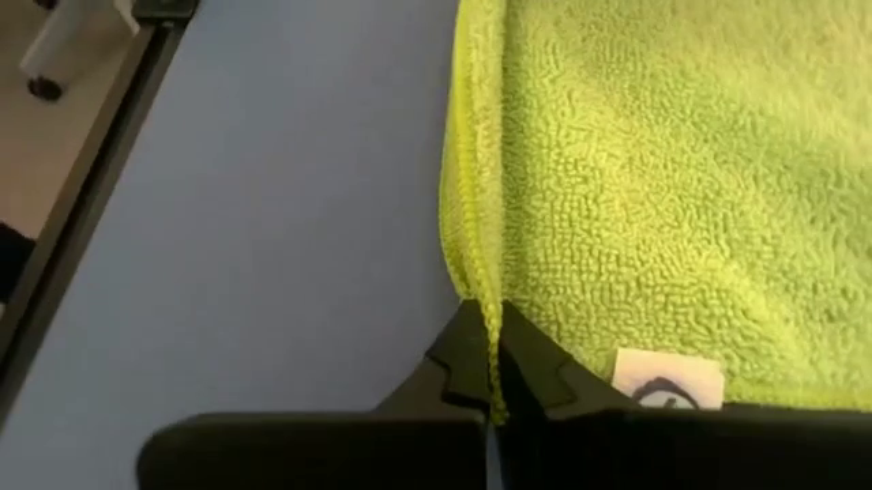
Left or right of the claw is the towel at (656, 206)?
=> For the towel at (656, 206), it's right.
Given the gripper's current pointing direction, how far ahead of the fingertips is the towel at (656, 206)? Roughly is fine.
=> Approx. 2 cm.
